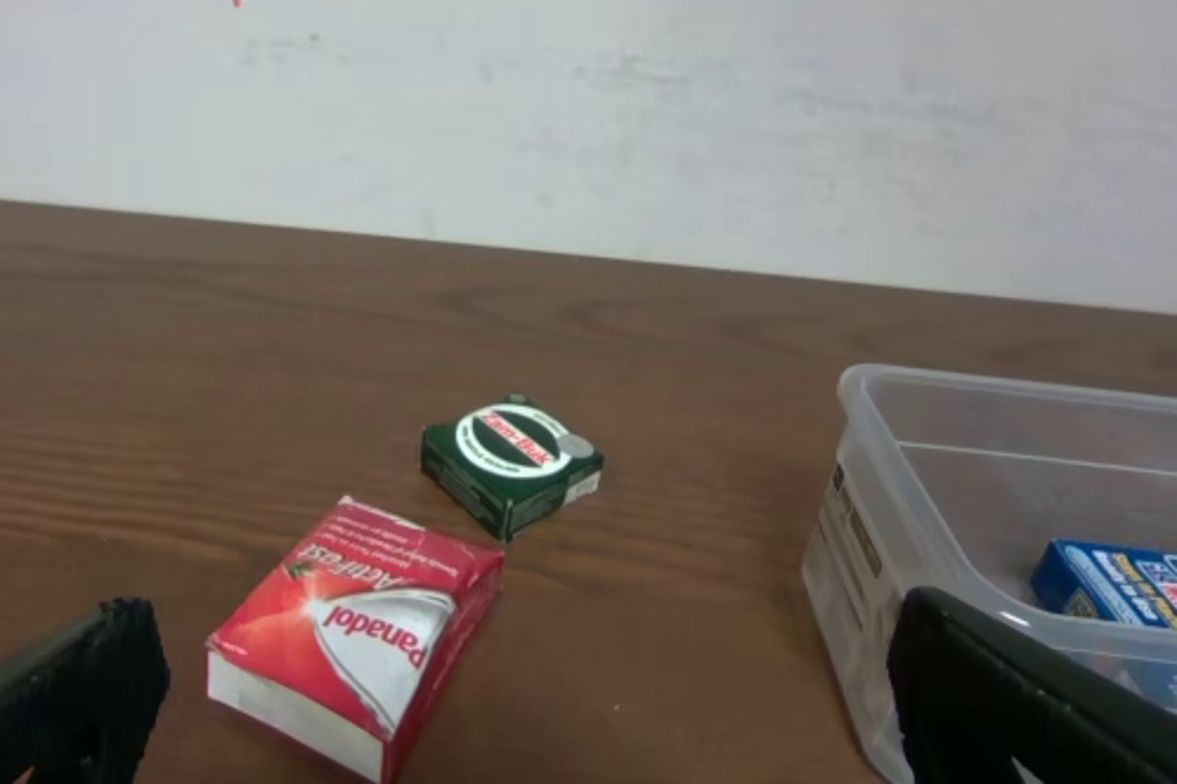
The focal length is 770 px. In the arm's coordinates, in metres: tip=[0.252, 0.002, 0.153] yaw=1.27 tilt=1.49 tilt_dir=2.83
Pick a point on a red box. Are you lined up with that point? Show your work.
Red box: at (339, 645)
Where the gripper would land, going straight down: below the image
Offset right in the image ≈ -0.039 m
Offset up in the image ≈ 0.099 m
Image right, in the arm's axes = (cos(yaw), sin(yaw)) = (cos(1.27), sin(1.27)) = (0.296, 0.955)
Image up, in the arm's axes = (-sin(yaw), cos(yaw)) = (-0.955, 0.296)
Move = offset right × image right + offset up × image up = -0.039 × (0.296, 0.955) + 0.099 × (-0.955, 0.296) = (-0.106, -0.008) m
New position = tip + move = (0.252, 0.002) + (-0.106, -0.008) = (0.146, -0.006) m
Length of the move = √((-0.106)² + (-0.008)²) = 0.106 m
Lined up (within 0.02 m)? 0.106 ≥ 0.02, so no
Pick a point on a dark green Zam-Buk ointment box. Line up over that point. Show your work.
Dark green Zam-Buk ointment box: at (511, 464)
Where the gripper would land, going straight down: below the image
Offset right in the image ≈ 0.018 m
Offset up in the image ≈ 0.210 m
Image right, in the arm's axes = (cos(yaw), sin(yaw)) = (cos(1.27), sin(1.27)) = (0.296, 0.955)
Image up, in the arm's axes = (-sin(yaw), cos(yaw)) = (-0.955, 0.296)
Move = offset right × image right + offset up × image up = 0.018 × (0.296, 0.955) + 0.210 × (-0.955, 0.296) = (-0.195, 0.079) m
New position = tip + move = (0.252, 0.002) + (-0.195, 0.079) = (0.057, 0.081) m
Length of the move = √((-0.195)² + 0.079²) = 0.210 m
Lined up to begin with (within 0.02 m)? 0.210 ≥ 0.02, so no
